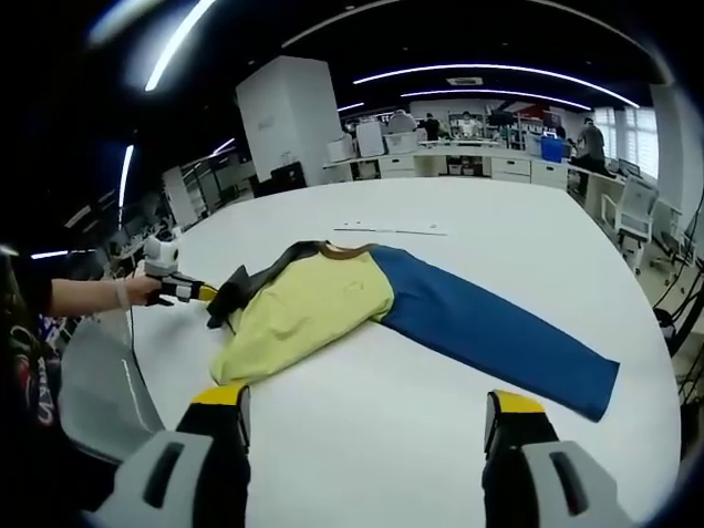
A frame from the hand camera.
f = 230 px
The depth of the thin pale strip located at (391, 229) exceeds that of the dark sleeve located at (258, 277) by 103 mm.
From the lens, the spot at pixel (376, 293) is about 318 mm away.
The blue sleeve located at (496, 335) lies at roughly 216 mm from the camera.
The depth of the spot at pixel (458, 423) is 152 mm.
